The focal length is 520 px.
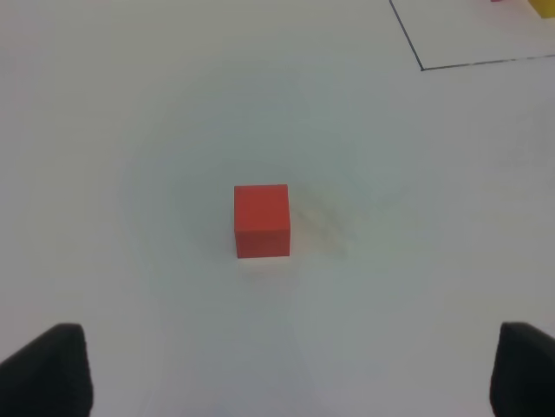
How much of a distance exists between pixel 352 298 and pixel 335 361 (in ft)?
0.160

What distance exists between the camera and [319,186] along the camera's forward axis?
43.3cm

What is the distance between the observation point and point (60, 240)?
1.287 ft

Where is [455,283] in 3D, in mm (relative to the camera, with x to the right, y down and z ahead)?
(125, 52, 382)

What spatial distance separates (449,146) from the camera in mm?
466

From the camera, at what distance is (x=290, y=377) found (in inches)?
13.18

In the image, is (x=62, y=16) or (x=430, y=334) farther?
(x=62, y=16)

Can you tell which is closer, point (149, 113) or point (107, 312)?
point (107, 312)

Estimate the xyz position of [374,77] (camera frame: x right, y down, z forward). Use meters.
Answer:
(0.090, -0.131, 0.516)

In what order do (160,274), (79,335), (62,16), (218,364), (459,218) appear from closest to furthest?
(79,335) < (218,364) < (160,274) < (459,218) < (62,16)

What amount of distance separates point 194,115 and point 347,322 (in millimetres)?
234

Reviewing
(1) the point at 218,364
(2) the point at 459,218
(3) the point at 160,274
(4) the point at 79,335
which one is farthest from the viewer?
(2) the point at 459,218

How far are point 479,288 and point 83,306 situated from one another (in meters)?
0.277

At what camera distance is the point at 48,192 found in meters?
0.418

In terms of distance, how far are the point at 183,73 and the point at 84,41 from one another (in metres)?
0.110

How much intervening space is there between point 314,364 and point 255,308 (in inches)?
2.18

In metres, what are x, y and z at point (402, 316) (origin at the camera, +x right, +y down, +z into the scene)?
(0.083, 0.072, 0.364)

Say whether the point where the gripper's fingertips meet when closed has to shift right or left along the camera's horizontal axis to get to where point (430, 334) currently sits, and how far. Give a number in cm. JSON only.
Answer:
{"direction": "right", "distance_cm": 9.7}

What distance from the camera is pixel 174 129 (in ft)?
1.521

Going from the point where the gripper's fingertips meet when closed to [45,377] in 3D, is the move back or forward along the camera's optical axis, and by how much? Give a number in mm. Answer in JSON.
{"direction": "back", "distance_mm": 23}

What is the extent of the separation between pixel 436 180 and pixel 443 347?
0.149 metres

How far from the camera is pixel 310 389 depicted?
1.084 feet

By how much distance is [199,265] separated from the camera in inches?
15.12

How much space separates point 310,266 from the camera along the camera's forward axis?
386mm

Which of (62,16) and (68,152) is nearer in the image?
(68,152)

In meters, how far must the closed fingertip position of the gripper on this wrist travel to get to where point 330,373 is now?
0.228

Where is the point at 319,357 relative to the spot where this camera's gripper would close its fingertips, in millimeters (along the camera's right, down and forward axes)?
(21, 65, 220)
